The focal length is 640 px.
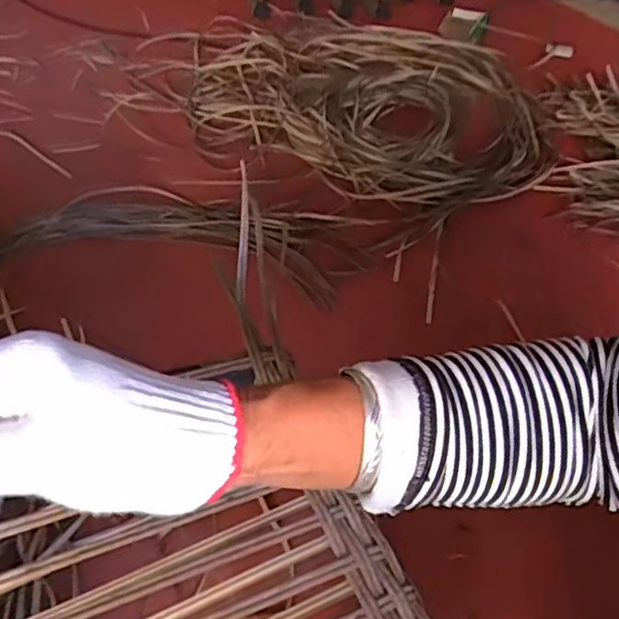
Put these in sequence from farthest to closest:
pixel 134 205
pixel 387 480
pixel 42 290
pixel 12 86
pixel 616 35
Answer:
pixel 616 35
pixel 12 86
pixel 134 205
pixel 42 290
pixel 387 480

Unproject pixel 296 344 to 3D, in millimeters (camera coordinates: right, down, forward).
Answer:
(-23, 62, 1108)

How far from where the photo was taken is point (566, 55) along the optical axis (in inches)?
66.83

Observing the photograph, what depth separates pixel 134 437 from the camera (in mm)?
234

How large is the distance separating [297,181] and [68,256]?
1.498 feet

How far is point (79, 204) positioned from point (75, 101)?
436 millimetres

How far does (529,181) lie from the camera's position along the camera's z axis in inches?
51.09

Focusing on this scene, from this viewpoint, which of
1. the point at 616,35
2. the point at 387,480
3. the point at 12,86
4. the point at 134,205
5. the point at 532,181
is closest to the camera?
the point at 387,480

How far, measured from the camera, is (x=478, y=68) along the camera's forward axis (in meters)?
1.58

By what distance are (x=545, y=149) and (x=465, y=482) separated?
47.54 inches

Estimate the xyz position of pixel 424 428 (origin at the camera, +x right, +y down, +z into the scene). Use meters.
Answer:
(0.054, 0.056, 0.299)

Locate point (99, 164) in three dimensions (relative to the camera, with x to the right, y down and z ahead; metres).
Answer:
(-0.433, -0.300, 1.315)

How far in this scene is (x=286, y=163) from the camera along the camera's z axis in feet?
4.25

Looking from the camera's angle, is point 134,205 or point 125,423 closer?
point 125,423

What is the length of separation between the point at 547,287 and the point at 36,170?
0.99 meters

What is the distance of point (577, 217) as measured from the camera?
48.35 inches

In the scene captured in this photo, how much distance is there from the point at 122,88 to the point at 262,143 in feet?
1.21

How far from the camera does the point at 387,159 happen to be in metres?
1.29

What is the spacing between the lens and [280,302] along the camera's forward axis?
1.08 metres

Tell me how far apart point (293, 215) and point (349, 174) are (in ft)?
0.52

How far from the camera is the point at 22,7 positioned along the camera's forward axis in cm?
171.3

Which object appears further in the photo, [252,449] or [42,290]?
[42,290]

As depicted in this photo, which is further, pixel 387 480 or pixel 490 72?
pixel 490 72
